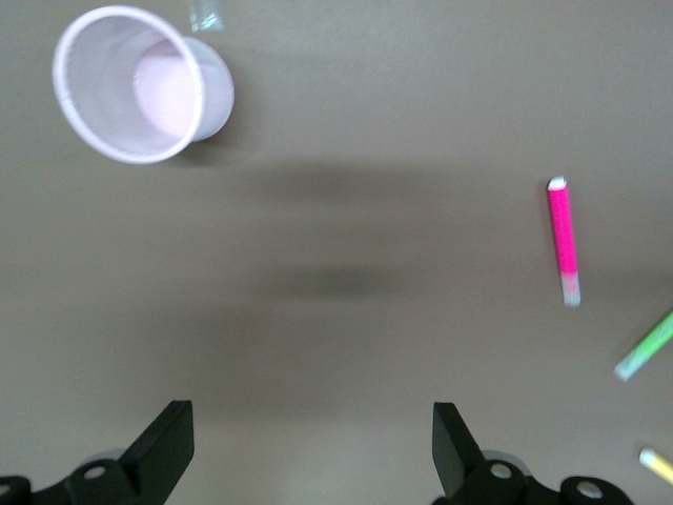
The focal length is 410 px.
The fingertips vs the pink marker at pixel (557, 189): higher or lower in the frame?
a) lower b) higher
a) lower
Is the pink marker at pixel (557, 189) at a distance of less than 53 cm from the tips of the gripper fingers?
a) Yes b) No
a) Yes
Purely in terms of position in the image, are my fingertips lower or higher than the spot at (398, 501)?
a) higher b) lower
a) higher
